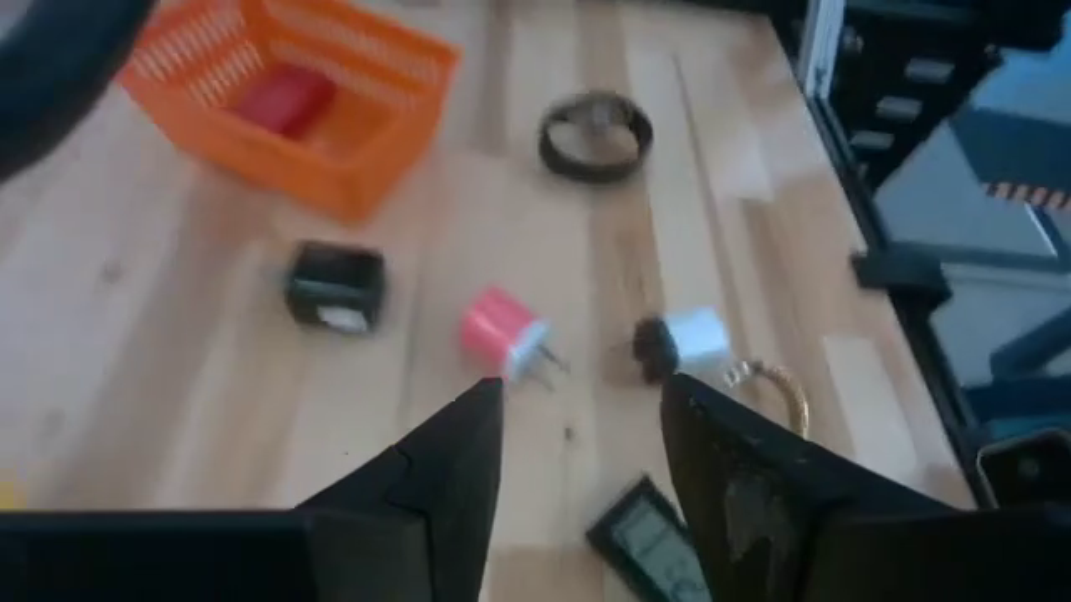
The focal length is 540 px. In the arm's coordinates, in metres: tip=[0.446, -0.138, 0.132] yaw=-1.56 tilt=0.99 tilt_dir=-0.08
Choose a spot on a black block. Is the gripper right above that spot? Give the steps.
Black block: pixel (335, 286)
Where the gripper would land: (522, 553)
Offset right in the image ≈ -0.088 m
Offset up in the image ≈ 0.098 m
Image right, in the arm's axes = (cos(yaw), sin(yaw)) = (cos(-1.56), sin(-1.56)) = (0.011, -1.000)
Image up, in the arm's axes = (-sin(yaw), cos(yaw)) = (1.000, 0.011)
Move = offset right × image right + offset up × image up = -0.088 × (0.011, -1.000) + 0.098 × (1.000, 0.011) = (0.097, 0.089) m
Goal = tip + move = (0.446, -0.138) + (0.097, 0.089) = (0.543, -0.049) m
Length of the move = √(0.097² + 0.089²) = 0.132 m
Lined up (within 0.02 m)? 0.132 ≥ 0.02, so no
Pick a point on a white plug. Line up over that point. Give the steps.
White plug: pixel (686, 341)
Where the gripper would land: (522, 553)
Offset right in the image ≈ 0.071 m
Offset up in the image ≈ 0.086 m
Image right, in the arm's axes = (cos(yaw), sin(yaw)) = (cos(-1.56), sin(-1.56)) = (0.011, -1.000)
Image up, in the arm's axes = (-sin(yaw), cos(yaw)) = (1.000, 0.011)
Move = offset right × image right + offset up × image up = 0.071 × (0.011, -1.000) + 0.086 × (1.000, 0.011) = (0.087, -0.070) m
Goal = tip + move = (0.446, -0.138) + (0.087, -0.070) = (0.533, -0.208) m
Length of the move = √(0.087² + (-0.070)²) = 0.112 m
Lined up before the move (within 0.02 m)? 0.112 ≥ 0.02, so no
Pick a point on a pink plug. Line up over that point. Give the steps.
Pink plug: pixel (501, 331)
Where the gripper would land: (522, 553)
Offset right in the image ≈ -0.014 m
Offset up in the image ≈ 0.084 m
Image right, in the arm's axes = (cos(yaw), sin(yaw)) = (cos(-1.56), sin(-1.56)) = (0.011, -1.000)
Image up, in the arm's axes = (-sin(yaw), cos(yaw)) = (1.000, 0.011)
Move = offset right × image right + offset up × image up = -0.014 × (0.011, -1.000) + 0.084 × (1.000, 0.011) = (0.084, 0.015) m
Goal = tip + move = (0.446, -0.138) + (0.084, 0.015) = (0.530, -0.123) m
Length of the move = √(0.084² + 0.015²) = 0.085 m
Lined up before the move (within 0.02 m)? 0.085 ≥ 0.02, so no
